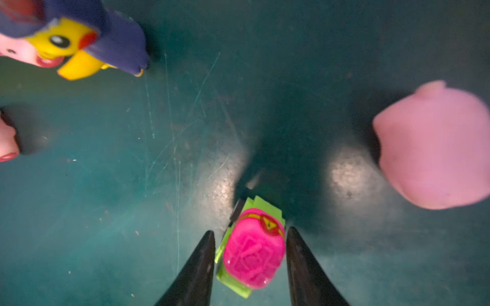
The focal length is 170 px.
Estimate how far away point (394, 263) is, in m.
0.096
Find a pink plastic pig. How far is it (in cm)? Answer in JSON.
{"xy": [432, 130], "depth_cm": 5.8}
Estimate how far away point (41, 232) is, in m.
0.170
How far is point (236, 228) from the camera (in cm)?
7.9
